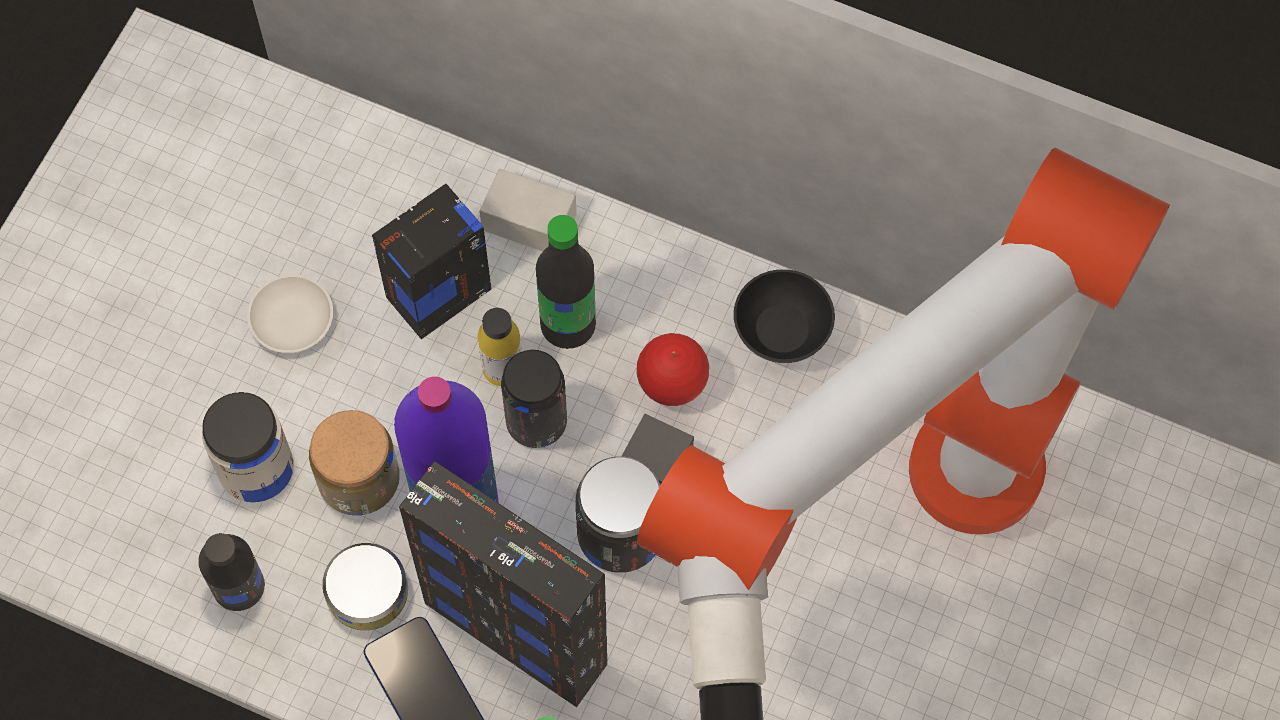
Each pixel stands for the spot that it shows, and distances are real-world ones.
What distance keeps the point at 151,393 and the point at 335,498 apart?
0.253 meters

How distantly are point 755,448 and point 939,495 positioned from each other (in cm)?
34.3

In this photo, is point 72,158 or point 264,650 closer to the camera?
point 264,650

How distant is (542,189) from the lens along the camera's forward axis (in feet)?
8.386

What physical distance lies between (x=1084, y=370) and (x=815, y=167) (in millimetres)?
458

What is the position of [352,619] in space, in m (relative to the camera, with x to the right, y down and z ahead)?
(-0.290, 0.262, 2.382)

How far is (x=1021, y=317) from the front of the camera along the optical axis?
6.948 feet

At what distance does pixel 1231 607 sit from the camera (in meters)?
2.426

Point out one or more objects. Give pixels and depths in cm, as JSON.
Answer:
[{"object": "jar", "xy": [354, 462], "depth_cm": 238.2}]

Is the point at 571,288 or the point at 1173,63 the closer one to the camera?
the point at 571,288

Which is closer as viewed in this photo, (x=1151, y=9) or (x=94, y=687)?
(x=94, y=687)

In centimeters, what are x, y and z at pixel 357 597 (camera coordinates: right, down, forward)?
(-28.6, 24.0, 238.9)

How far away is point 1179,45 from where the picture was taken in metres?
3.462

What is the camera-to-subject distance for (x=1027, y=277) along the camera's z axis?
2106 millimetres

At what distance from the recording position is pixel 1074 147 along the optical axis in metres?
2.522

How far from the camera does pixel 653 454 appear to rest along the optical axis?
8.023ft

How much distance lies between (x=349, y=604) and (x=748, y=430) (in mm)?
457

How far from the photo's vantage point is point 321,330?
8.304 ft
